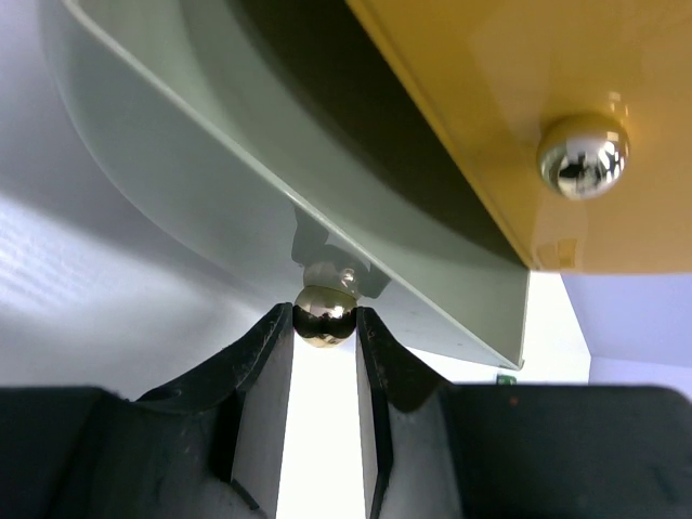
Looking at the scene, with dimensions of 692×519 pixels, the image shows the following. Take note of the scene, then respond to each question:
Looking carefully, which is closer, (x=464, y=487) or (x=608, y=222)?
(x=464, y=487)

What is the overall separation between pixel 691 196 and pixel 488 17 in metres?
0.095

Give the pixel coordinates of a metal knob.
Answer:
[583, 155]

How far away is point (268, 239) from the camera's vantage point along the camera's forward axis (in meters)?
0.125

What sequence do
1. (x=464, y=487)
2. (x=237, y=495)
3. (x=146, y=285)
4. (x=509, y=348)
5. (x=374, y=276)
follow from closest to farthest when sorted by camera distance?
(x=464, y=487) < (x=237, y=495) < (x=374, y=276) < (x=146, y=285) < (x=509, y=348)

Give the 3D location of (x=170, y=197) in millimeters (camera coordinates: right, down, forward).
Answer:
(-48, -17, 115)

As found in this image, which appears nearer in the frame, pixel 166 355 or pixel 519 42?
pixel 519 42

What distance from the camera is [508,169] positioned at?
0.481ft

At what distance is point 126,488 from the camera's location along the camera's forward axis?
4.0cm

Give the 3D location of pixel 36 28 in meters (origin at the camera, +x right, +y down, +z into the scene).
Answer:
(-0.098, -0.073, 0.133)

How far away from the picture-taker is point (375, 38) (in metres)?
0.110

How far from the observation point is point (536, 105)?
0.385 feet

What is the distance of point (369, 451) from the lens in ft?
0.272

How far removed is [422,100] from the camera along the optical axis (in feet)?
0.413

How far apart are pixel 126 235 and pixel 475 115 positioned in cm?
12.7

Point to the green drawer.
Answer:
(324, 206)

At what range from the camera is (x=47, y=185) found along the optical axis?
0.442 feet

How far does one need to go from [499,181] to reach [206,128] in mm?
108

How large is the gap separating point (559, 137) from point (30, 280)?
6.40 inches
